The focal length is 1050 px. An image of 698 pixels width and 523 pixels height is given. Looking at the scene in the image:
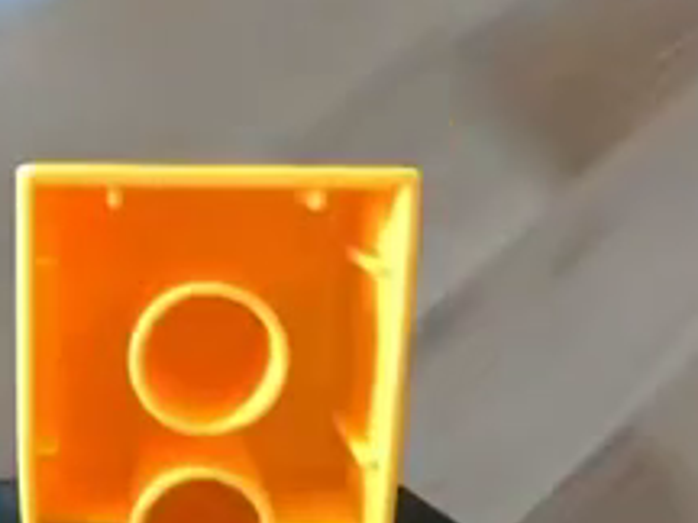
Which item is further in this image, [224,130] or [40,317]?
[224,130]

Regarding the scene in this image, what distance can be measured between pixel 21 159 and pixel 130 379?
11.8cm

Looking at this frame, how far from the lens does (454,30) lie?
23.2cm

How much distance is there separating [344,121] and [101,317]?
0.138 metres

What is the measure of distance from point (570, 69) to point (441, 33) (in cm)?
2.9

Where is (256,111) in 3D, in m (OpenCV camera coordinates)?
(-0.019, -0.030, 0.213)

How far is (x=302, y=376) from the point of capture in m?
0.091

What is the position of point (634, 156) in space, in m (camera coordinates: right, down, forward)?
(0.057, -0.021, 0.242)

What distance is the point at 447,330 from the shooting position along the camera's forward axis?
0.219 metres

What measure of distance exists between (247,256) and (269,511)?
0.021m

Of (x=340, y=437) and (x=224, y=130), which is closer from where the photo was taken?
(x=340, y=437)

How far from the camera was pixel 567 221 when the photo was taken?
234 mm

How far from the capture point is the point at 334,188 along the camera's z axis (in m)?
0.088

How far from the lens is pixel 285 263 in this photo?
0.296ft

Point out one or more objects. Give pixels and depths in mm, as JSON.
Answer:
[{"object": "orange block", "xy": [208, 492], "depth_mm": 90}]

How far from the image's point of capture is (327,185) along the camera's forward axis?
87 millimetres

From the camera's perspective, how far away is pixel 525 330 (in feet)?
0.740

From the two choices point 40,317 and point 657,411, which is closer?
point 40,317
